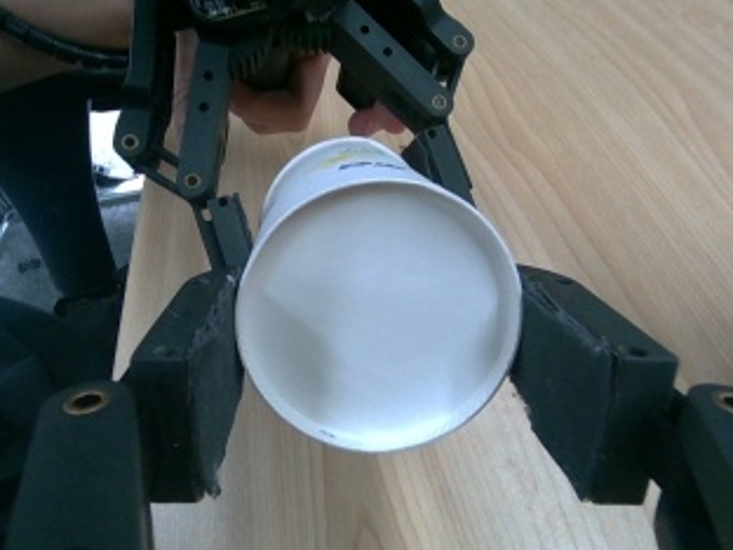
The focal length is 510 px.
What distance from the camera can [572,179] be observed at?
0.919ft

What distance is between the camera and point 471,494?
0.18 metres

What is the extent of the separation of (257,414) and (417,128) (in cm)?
12.6

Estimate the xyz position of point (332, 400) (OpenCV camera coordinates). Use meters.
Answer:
(-0.006, 0.022, 0.088)

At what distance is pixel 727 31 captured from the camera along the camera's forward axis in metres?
0.36

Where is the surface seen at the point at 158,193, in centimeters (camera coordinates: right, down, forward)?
(-12.6, -4.9, 30.0)

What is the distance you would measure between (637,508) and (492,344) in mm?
128

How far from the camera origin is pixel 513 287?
0.09 meters

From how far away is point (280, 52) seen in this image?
17.2cm

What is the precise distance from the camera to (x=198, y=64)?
15.5 centimetres

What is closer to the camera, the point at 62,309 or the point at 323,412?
the point at 323,412

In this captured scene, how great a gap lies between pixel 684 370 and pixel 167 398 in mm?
206

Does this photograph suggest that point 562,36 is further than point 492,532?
Yes

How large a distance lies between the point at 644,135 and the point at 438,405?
0.27 metres

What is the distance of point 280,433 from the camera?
0.651 feet

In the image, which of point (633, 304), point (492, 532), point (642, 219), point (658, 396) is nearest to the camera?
point (658, 396)

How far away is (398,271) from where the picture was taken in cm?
8.5

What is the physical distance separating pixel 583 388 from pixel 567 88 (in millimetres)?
309

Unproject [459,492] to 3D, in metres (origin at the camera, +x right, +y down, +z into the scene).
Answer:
(0.032, 0.076, 0.181)

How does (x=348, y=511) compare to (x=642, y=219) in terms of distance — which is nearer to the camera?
(x=348, y=511)

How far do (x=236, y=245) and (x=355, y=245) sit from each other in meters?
0.08

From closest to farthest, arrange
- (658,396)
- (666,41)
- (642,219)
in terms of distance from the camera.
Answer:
1. (658,396)
2. (642,219)
3. (666,41)

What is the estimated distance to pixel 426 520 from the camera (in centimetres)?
17.6
